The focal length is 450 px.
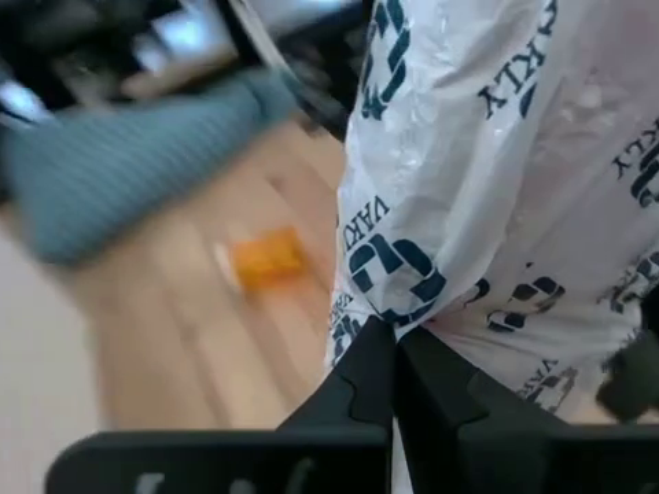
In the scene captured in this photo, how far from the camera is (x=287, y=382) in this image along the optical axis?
1.104ft

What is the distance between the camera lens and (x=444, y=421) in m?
0.063

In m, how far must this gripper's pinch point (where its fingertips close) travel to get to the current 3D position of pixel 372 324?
0.012

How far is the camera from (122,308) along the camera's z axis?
44.3 cm

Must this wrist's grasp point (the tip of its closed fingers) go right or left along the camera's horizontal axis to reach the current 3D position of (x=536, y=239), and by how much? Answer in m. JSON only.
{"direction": "right", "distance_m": 0.030}

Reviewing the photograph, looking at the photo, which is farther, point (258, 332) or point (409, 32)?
point (258, 332)

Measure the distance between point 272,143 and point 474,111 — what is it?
0.526 m

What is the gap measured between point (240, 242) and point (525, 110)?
41.0 centimetres

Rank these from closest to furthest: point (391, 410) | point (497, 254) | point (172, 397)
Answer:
1. point (391, 410)
2. point (497, 254)
3. point (172, 397)

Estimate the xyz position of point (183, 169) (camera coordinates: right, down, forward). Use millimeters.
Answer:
(-167, -89, 514)

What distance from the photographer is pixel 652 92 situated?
0.270 feet

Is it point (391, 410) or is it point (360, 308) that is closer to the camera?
point (391, 410)

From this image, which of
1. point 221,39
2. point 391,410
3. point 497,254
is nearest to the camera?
point 391,410

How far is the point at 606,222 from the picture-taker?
0.095 m

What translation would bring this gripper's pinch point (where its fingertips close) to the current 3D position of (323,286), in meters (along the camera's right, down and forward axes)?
(-0.019, 0.014, 0.285)

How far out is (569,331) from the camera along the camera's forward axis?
0.110 meters

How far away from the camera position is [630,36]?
0.077 meters

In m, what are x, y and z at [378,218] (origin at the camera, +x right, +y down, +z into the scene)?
(0.010, -0.006, 0.095)

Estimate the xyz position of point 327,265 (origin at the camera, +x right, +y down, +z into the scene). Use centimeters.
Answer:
(-0.2, 1.7, 40.9)

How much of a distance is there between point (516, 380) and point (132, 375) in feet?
1.159

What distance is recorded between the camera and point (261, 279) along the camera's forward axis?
0.401 metres

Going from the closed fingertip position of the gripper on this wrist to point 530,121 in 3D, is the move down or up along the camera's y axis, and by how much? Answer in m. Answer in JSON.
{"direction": "up", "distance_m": 0.042}

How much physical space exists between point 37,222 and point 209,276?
0.687 feet

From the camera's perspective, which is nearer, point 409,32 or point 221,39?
point 409,32

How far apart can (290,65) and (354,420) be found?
639 mm

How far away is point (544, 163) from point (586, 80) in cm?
1.6

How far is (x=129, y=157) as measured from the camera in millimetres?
526
